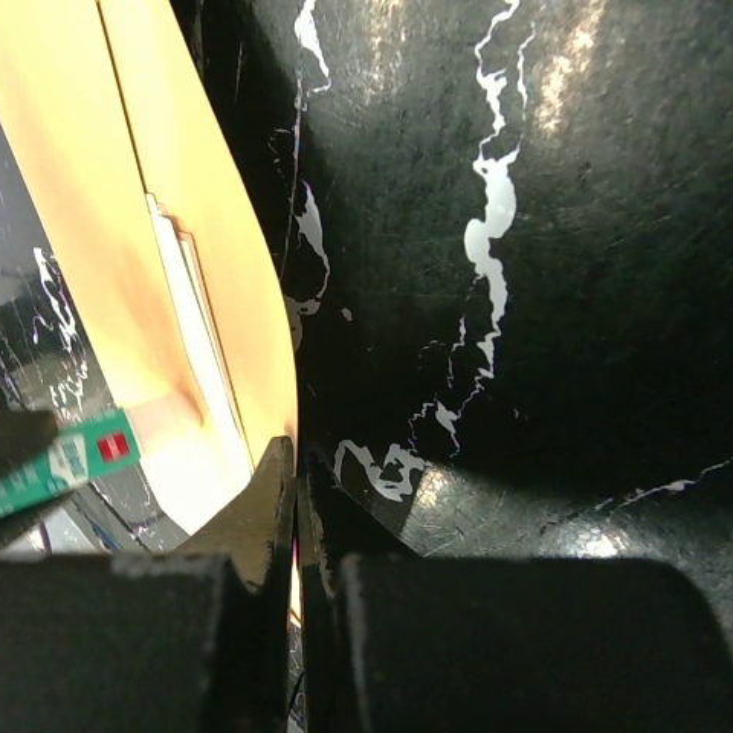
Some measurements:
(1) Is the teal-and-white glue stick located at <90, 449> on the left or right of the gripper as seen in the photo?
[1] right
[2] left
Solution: 2
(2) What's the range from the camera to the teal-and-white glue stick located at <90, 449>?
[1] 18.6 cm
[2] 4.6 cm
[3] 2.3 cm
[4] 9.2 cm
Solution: 1
